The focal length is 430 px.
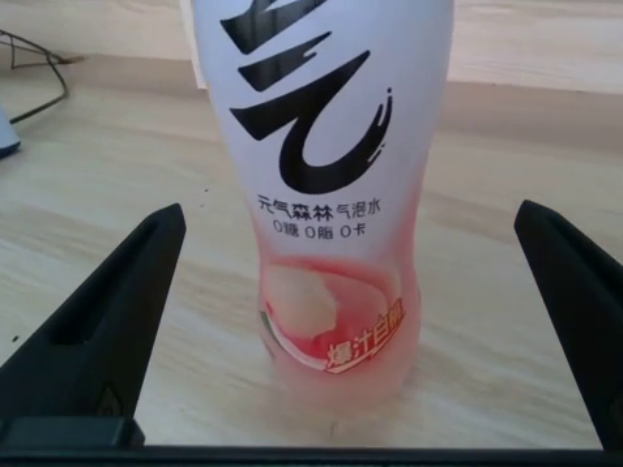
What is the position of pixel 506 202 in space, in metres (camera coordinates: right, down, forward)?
(0.128, -0.020, 0.281)

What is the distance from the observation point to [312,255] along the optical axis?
4.75 inches

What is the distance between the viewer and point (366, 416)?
0.588 feet

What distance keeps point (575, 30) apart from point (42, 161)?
1.652 feet

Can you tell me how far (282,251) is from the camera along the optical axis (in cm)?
12.3

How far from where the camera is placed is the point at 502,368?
0.19m

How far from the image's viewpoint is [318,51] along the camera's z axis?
82mm

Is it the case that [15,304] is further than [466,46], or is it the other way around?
[466,46]

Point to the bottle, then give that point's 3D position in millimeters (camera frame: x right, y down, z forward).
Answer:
(324, 195), at (3, -9, 105)

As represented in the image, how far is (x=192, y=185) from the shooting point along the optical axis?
34.0 centimetres

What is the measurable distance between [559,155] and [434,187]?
10.3 centimetres

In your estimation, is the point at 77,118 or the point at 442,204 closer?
the point at 442,204

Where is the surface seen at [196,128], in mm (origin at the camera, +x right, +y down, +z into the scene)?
(-113, -103, 427)

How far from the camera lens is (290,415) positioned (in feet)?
0.60

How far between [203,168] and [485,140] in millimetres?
232

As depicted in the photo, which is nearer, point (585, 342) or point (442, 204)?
point (585, 342)

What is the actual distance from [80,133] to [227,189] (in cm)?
22.2

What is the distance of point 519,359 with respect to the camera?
19.2 cm
